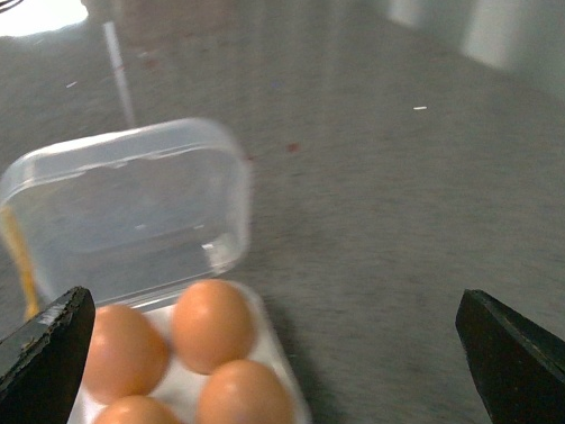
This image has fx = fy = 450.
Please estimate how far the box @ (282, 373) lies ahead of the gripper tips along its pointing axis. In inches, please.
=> 2 inches forward.
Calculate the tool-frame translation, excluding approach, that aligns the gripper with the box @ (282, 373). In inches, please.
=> 1 inch right and 4 inches down.
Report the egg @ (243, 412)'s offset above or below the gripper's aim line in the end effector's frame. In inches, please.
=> 3 inches down.
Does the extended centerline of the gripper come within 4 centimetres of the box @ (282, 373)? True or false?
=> False
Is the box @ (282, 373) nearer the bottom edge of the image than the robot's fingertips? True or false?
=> True.
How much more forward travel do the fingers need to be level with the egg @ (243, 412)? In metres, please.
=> About 0.03 metres.
